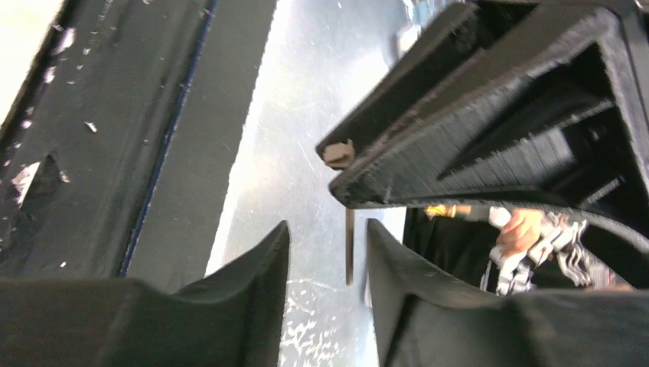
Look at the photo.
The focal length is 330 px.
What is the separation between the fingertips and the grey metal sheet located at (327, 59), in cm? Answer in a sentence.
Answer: The grey metal sheet located at (327, 59) sits 26.4cm from the gripper's fingertips.
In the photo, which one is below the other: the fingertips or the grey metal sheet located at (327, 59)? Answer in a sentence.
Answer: The fingertips appear below the grey metal sheet located at (327, 59) in the photo.
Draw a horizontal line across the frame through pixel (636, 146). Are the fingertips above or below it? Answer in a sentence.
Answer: The fingertips appear below pixel (636, 146) in the frame.
